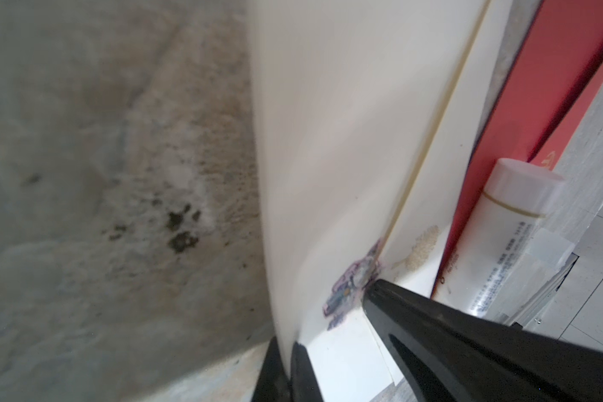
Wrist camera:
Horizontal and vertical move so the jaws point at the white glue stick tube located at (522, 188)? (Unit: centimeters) Right: 11 cm, up: 3 cm
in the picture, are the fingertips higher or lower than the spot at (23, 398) Higher
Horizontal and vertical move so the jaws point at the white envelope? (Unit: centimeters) Right: 2 cm, up: 9 cm
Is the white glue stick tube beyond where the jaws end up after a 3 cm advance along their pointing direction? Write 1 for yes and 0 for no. 1
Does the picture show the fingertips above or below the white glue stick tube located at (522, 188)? Below
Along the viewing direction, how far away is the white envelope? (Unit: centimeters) Approx. 7 cm
